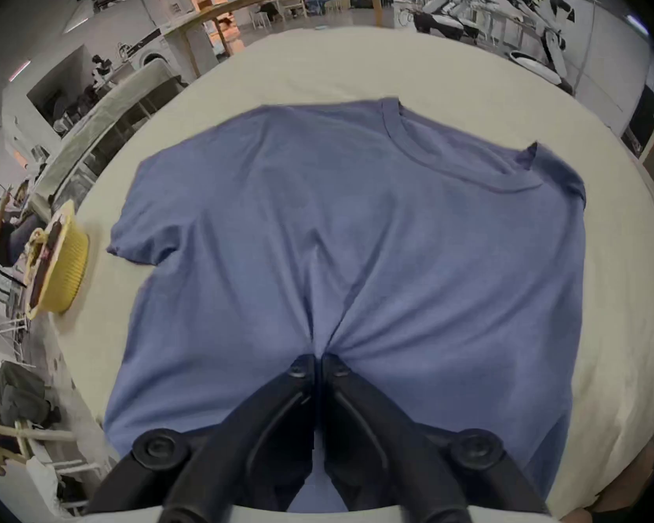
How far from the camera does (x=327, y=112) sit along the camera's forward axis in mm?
224

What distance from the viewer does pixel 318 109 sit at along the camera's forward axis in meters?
0.230

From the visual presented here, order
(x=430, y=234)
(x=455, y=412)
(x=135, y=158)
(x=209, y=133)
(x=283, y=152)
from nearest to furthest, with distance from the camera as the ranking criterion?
1. (x=455, y=412)
2. (x=430, y=234)
3. (x=283, y=152)
4. (x=209, y=133)
5. (x=135, y=158)

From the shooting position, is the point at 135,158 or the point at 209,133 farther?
the point at 135,158

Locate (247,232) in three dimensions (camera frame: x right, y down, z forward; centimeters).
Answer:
(-6.0, -2.2, 16.1)

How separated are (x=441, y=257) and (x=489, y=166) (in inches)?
5.11

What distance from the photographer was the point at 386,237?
14.6 centimetres

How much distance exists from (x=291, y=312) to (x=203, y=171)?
0.593ft

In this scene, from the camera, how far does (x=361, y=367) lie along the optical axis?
118mm

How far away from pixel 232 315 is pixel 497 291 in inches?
7.12

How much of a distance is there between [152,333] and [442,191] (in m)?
0.256

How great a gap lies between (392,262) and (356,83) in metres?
0.304

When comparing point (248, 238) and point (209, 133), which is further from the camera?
point (209, 133)

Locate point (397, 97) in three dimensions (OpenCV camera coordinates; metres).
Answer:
(0.100, -0.223, 0.242)

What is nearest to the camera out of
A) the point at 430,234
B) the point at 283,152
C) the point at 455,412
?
the point at 455,412

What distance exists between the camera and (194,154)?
8.74 inches

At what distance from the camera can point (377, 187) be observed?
0.165 metres

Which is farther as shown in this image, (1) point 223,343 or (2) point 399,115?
(2) point 399,115

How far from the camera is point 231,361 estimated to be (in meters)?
0.123

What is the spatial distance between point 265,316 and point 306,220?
0.073m

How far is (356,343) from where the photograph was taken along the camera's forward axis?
12.1 centimetres

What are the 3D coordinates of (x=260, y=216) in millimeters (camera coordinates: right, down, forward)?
(-51, -35, 165)

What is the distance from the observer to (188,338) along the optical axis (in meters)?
0.129
